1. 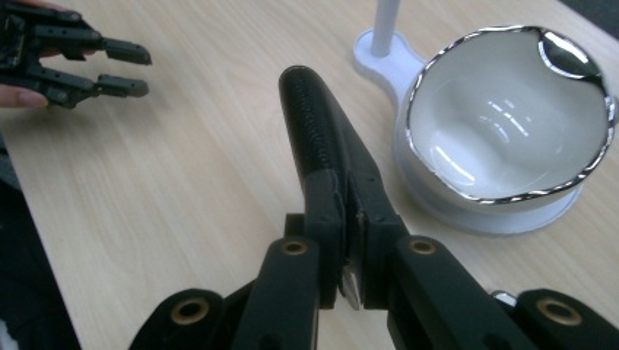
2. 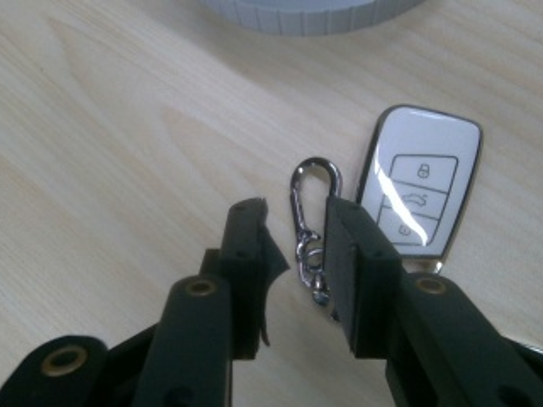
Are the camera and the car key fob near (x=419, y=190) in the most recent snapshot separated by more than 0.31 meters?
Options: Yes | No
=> No
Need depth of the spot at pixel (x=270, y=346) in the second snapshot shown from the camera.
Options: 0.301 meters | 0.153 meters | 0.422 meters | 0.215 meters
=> 0.153 meters
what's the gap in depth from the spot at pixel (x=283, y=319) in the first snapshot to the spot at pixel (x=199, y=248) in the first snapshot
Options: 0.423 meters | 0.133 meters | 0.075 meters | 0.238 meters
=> 0.238 meters
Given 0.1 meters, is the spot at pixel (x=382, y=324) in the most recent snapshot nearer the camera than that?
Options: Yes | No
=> Yes
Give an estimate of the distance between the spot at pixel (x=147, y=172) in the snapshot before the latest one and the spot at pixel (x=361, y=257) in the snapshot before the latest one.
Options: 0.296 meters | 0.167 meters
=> 0.296 meters
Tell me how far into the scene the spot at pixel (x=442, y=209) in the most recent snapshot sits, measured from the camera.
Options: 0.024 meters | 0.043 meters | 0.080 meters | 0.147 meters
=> 0.147 meters
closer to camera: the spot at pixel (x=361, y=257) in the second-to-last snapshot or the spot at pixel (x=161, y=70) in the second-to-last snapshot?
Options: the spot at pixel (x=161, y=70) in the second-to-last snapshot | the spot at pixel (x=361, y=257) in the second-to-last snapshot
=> the spot at pixel (x=361, y=257) in the second-to-last snapshot
